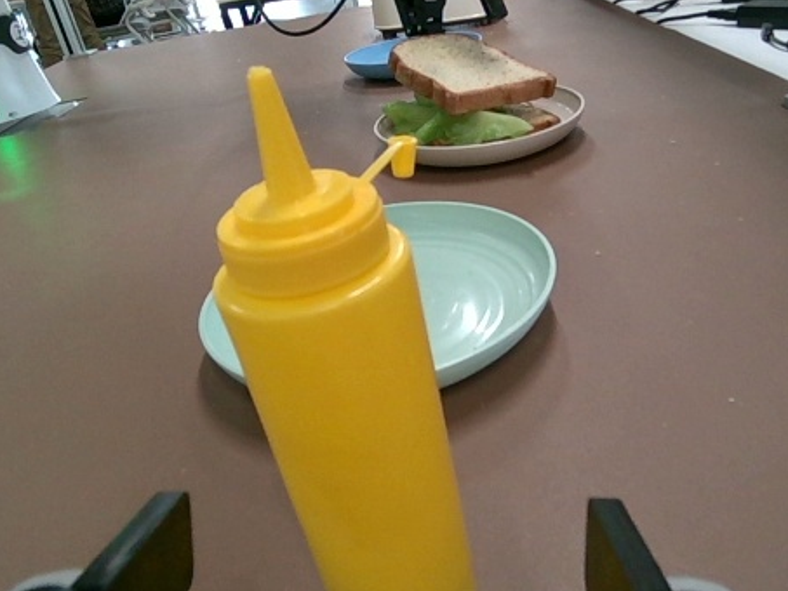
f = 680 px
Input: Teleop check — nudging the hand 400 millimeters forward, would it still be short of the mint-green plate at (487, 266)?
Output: No.
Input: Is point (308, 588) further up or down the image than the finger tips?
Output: Down.
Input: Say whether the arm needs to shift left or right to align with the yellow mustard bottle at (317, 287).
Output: Left.
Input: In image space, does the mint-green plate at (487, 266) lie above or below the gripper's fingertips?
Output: Above.
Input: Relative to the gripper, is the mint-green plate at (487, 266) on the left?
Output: No.
